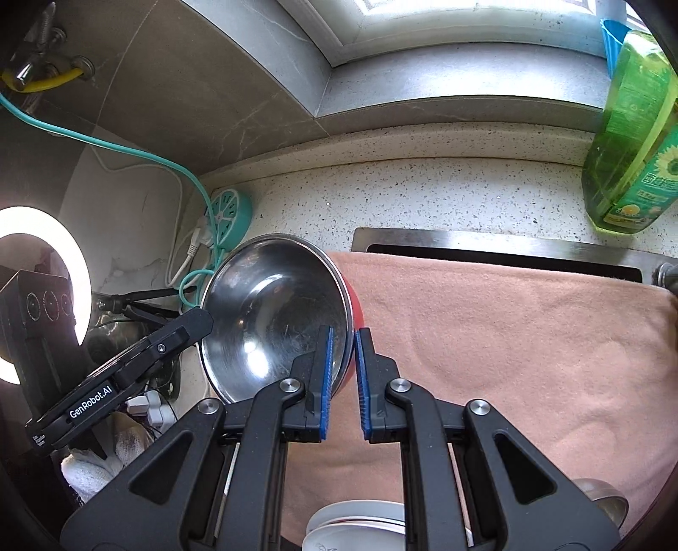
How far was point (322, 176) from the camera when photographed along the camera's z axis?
1.182ft

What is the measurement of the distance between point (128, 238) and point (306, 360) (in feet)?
1.602

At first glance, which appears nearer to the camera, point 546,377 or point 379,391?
point 379,391

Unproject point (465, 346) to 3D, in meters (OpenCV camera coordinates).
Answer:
(0.104, 0.065, 0.193)

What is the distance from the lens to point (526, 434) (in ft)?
0.464

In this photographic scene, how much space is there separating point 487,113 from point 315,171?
9.92 inches

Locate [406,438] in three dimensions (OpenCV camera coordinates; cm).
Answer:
(1.9, 4.9, 6.3)

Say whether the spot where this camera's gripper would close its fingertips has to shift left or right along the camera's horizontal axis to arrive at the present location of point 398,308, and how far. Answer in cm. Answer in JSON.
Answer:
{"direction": "right", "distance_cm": 5.1}

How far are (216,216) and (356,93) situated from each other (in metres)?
0.317

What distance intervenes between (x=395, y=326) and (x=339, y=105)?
0.809 feet

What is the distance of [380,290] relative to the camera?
0.798 feet

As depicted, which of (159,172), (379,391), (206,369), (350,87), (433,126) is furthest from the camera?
(159,172)

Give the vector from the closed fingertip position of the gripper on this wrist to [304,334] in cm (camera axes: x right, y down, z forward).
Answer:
(-2.4, 0.6, 3.2)

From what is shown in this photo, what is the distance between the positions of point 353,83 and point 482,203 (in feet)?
0.676

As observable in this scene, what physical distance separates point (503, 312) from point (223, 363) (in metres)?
0.215

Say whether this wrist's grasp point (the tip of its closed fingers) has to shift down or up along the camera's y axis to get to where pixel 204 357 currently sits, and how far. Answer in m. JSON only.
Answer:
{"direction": "down", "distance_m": 0.021}

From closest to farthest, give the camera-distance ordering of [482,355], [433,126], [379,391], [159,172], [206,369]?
[379,391], [206,369], [482,355], [433,126], [159,172]

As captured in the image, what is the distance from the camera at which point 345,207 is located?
0.327 m

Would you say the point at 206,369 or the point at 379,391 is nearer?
the point at 379,391

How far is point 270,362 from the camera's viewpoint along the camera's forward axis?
164mm

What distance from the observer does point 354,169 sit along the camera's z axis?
1.096 ft

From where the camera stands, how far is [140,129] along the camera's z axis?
0.306 m

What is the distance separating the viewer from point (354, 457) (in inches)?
8.28

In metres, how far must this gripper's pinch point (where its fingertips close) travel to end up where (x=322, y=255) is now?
0.044

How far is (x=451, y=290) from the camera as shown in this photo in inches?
8.31

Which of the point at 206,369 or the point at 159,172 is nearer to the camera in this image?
the point at 206,369

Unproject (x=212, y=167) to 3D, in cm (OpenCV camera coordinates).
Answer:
(-24.9, -19.7, 44.1)
